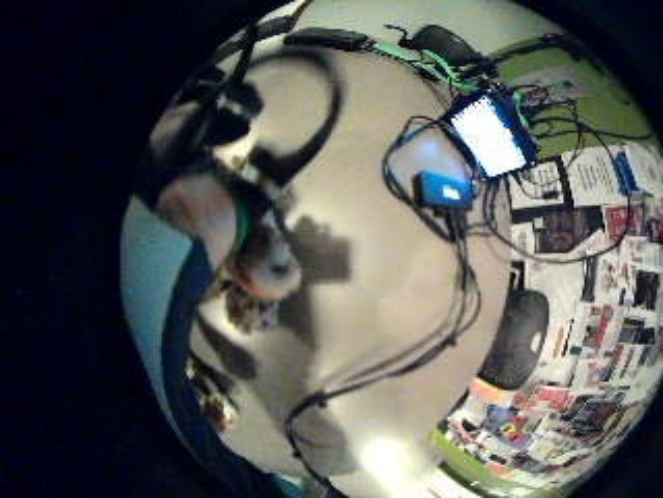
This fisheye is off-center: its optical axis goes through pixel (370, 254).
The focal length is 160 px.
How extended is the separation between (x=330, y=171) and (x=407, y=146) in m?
0.104

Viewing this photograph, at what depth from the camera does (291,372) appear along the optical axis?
0.360 feet

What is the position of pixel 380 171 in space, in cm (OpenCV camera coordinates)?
(1.0, -8.5, 14.9)

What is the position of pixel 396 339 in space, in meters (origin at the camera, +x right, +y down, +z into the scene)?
(0.026, 0.086, 0.147)

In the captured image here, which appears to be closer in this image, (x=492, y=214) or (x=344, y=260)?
(x=344, y=260)

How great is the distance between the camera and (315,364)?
11.7cm

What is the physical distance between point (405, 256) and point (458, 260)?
88 mm

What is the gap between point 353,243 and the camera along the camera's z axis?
0.135 m

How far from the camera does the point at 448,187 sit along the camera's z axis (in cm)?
16.0

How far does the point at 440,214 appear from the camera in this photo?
0.565 ft

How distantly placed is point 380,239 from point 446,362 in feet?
0.629

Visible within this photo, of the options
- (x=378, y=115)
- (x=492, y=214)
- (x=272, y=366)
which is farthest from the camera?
(x=492, y=214)

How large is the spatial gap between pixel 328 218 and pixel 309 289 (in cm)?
6.1

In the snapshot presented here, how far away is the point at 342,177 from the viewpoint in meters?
0.134

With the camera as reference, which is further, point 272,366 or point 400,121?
point 400,121

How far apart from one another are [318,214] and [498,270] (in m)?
0.304

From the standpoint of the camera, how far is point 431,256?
170 mm

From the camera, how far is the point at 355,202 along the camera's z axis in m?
0.138

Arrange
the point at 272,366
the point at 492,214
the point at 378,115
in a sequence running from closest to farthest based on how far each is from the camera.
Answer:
the point at 272,366 → the point at 378,115 → the point at 492,214

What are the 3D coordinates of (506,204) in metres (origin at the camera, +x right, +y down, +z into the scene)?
(0.293, -0.108, 0.258)

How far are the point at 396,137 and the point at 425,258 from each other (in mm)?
137

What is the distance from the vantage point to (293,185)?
0.384 ft
